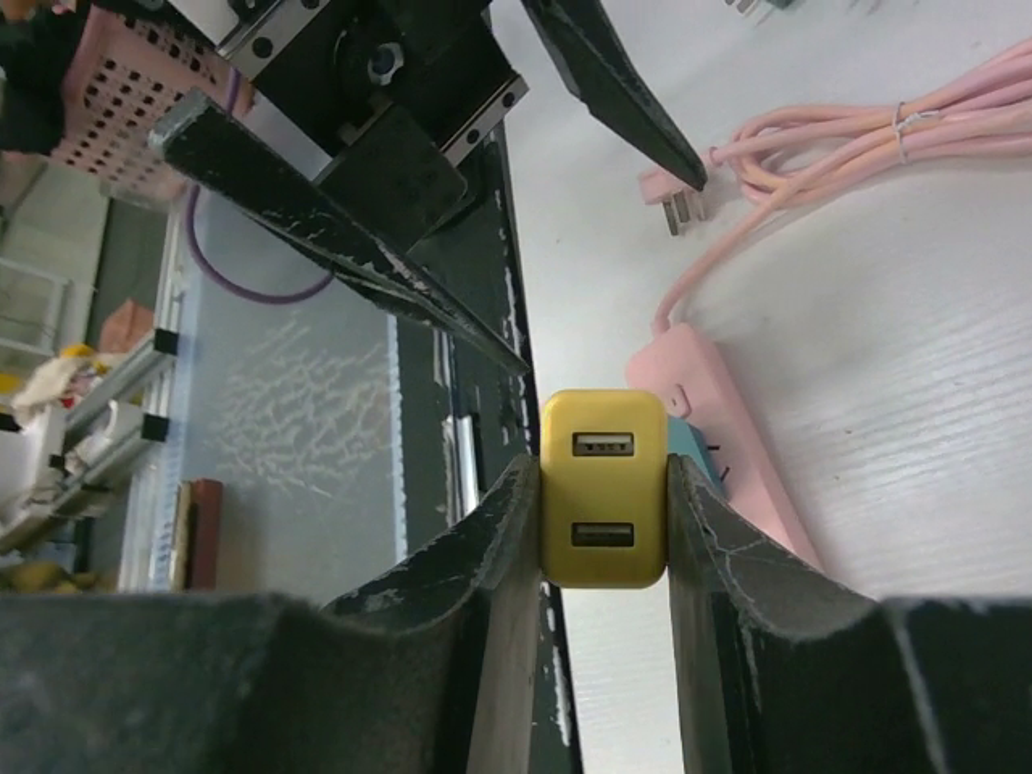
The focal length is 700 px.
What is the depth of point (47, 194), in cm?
451.6
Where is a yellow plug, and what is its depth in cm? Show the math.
Position in the image: (603, 426)
Edges: (603, 391), (603, 587)
Size in pixels = 587 - 391 = 196 px
Physical size: about 3.9 cm
Depth = focal length * physical size / size in pixels = 700 * 3.9 / 196 = 13.9 cm
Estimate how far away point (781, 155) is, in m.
0.345
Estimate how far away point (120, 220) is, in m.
4.249
